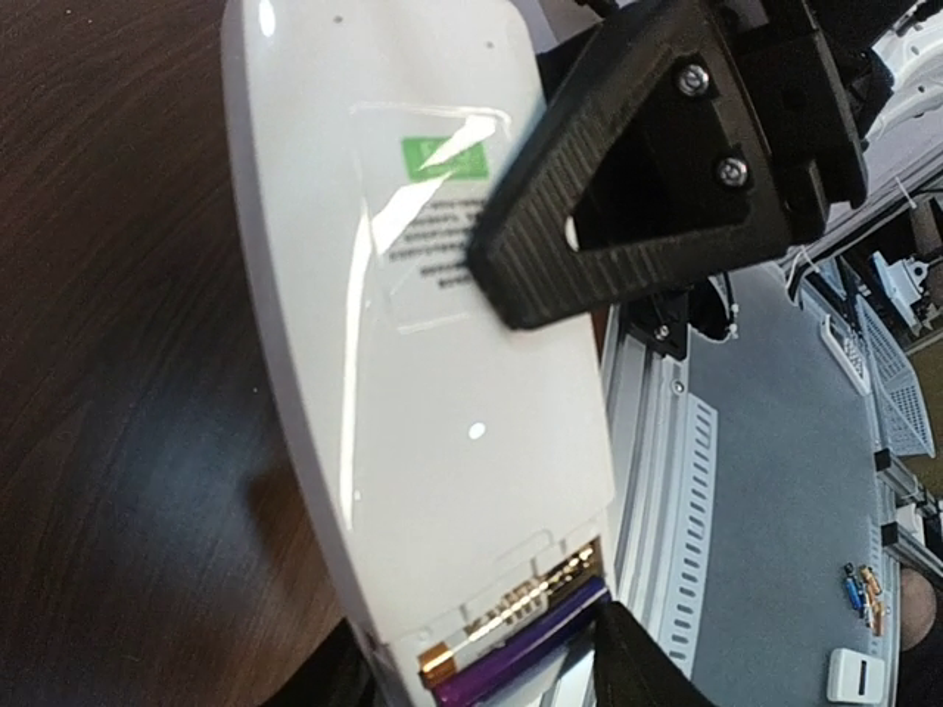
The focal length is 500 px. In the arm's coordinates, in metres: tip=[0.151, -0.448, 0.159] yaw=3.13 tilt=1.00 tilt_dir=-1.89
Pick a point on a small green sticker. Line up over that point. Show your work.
Small green sticker: at (466, 165)
Spot straight below the gripper: (489, 625)
Error right in the picture ≈ -0.031 m
Error up in the picture ≈ 0.059 m
Picture right, in the arm's axes = (cos(yaw), sin(yaw)) = (cos(3.13), sin(3.13)) = (-1.000, 0.012)
Picture up, in the arm's axes = (-sin(yaw), cos(yaw)) = (-0.012, -1.000)
Move = error right × picture right + error up × picture up = -0.031 × (-1.000, 0.012) + 0.059 × (-0.012, -1.000) = (0.030, -0.059) m
Target = tip + move = (0.151, -0.448) + (0.030, -0.059) = (0.181, -0.507) m
Length of the move = √(0.030² + (-0.059)²) = 0.066 m
Lined up before the move (within 0.02 m)? 0.066 ≥ 0.02, so no
